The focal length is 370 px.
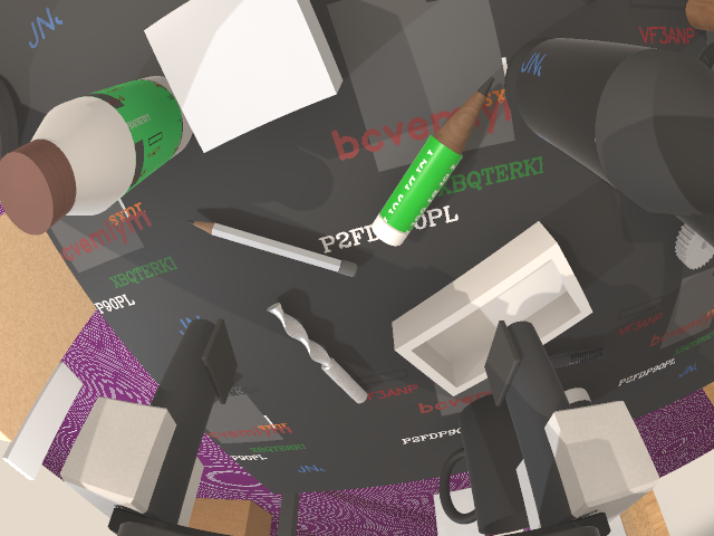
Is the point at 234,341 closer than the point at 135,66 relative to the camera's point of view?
No

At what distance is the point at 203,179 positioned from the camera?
189 mm

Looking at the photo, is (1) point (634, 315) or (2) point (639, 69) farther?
(1) point (634, 315)

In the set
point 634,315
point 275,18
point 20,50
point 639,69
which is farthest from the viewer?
point 634,315

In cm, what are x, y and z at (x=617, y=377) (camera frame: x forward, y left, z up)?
(29.3, -25.7, -10.8)

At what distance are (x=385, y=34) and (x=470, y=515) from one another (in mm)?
339

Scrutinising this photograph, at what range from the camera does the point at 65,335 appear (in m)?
1.052

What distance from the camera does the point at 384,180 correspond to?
0.190 m

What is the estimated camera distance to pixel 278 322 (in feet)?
0.808

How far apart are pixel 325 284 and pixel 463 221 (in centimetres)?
9.1

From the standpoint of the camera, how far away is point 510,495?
0.712 feet

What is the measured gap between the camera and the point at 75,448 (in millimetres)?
62

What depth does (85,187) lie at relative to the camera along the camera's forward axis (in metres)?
0.102

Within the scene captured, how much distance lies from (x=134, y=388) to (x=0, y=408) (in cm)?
97.2

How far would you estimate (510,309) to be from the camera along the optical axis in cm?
23.6

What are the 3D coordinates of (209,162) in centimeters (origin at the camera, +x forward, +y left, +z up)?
(18.4, 7.9, 5.7)
